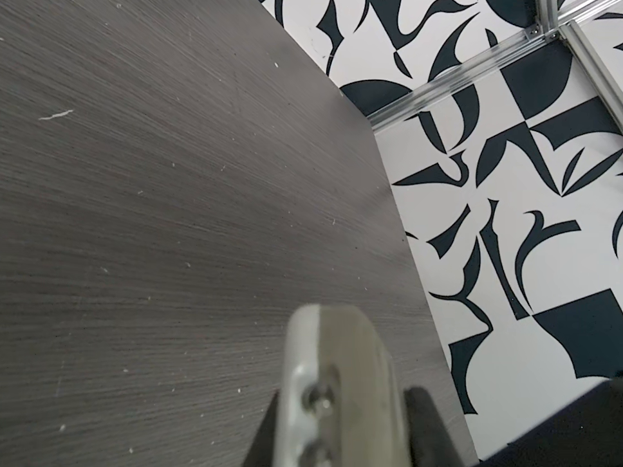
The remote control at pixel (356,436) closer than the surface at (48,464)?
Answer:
yes
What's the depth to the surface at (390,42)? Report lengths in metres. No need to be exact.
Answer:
Roughly 0.77 m from the viewpoint.
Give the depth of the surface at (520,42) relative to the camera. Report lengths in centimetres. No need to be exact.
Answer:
Roughly 82 cm from the viewpoint.
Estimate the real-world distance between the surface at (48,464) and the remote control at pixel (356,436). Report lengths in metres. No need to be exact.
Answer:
Close to 0.18 m.
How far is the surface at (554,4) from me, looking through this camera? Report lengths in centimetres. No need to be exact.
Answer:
The camera is 72 cm from the surface at (554,4).
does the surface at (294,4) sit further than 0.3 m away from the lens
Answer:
yes
